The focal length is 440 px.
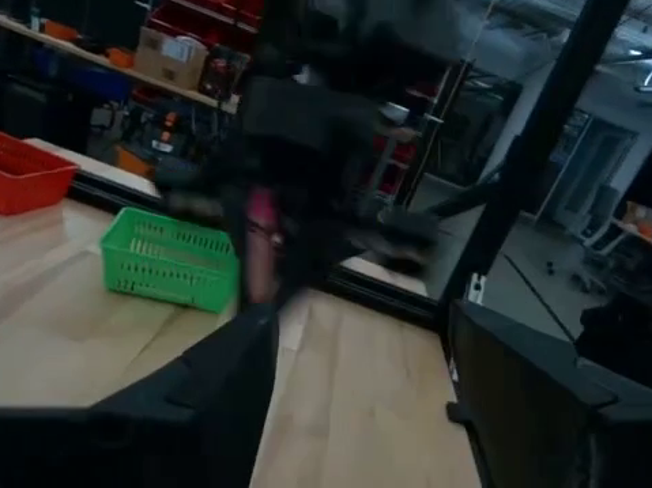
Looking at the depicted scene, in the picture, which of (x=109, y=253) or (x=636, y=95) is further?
(x=636, y=95)

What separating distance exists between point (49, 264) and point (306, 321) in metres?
0.297

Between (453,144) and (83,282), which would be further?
(453,144)

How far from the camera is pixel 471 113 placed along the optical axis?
4.655 metres

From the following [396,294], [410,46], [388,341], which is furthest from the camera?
[396,294]

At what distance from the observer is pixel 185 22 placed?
347.9cm

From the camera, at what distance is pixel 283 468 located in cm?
34.5

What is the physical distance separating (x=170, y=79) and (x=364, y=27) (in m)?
2.479

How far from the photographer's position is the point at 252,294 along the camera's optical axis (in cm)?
26.2

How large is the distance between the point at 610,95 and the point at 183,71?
14.523ft

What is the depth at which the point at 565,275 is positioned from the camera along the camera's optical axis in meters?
4.381

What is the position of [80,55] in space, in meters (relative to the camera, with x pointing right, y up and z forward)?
(-1.366, 1.055, 2.464)

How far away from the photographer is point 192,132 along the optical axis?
2525mm

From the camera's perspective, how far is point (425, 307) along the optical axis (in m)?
0.673

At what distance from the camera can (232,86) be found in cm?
266.7

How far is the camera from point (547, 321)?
3.327 m

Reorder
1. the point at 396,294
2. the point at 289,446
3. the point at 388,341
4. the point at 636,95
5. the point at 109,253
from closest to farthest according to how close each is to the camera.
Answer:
the point at 289,446 < the point at 109,253 < the point at 388,341 < the point at 396,294 < the point at 636,95

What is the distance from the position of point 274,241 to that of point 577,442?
0.209 meters

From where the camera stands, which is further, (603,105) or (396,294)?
(603,105)

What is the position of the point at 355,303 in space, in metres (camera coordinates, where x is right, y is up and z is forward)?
(0.045, -0.089, 0.653)

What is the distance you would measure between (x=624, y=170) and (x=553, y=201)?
2.461 ft

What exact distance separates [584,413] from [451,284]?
1.955 feet

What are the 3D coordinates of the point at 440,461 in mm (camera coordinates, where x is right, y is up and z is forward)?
(108, -206, 412)
